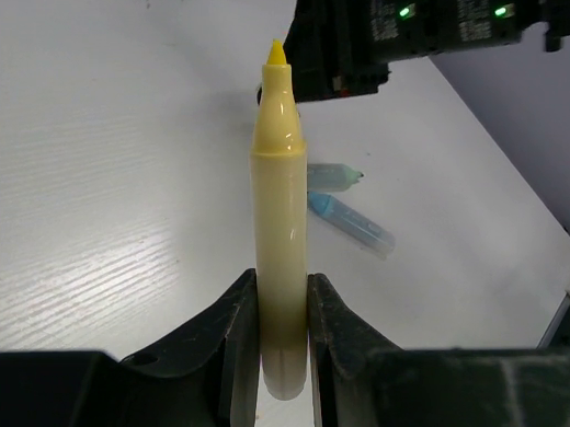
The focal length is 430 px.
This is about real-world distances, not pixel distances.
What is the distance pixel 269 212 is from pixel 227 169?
10.45 inches

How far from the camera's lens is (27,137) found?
0.295 meters

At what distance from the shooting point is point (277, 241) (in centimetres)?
11.1

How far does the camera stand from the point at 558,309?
51.4cm

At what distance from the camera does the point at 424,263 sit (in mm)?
430

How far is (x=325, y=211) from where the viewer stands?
1.264ft

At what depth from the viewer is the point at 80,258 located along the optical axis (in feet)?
0.888

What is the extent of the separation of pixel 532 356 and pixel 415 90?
641mm

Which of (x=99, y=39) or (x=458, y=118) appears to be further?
(x=458, y=118)

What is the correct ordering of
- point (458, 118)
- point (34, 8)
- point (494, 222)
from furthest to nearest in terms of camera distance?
point (458, 118), point (494, 222), point (34, 8)

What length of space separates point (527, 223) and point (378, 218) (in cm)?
29.2

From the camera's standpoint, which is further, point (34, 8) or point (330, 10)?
point (34, 8)

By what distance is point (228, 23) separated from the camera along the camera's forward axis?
1.558 ft

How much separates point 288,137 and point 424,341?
32.6cm

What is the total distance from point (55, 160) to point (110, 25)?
0.515ft

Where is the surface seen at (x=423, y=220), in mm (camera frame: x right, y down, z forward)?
(153, 8, 468)

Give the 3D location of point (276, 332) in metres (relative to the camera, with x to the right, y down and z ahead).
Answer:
(-0.002, 0.033, 0.116)

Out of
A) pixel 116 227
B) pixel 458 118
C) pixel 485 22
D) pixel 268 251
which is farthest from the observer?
pixel 458 118

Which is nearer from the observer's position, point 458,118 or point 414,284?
point 414,284

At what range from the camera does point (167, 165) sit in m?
0.338

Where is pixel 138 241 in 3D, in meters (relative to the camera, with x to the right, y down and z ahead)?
(-0.099, 0.019, 0.295)

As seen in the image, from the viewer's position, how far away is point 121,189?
0.309 metres

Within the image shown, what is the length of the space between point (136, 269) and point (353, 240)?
0.198 metres
